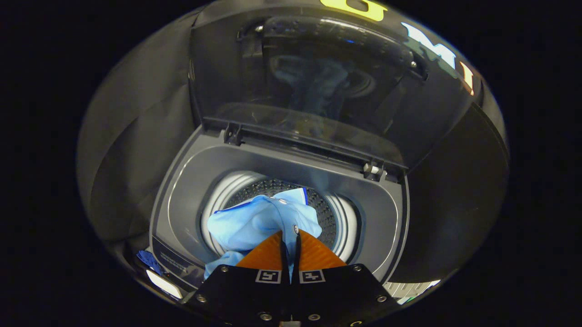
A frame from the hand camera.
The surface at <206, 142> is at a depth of 0.203 meters.
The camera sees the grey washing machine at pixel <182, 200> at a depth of 0.173 meters.
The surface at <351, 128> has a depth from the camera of 0.176 meters.
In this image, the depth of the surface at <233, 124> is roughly 0.197 meters.
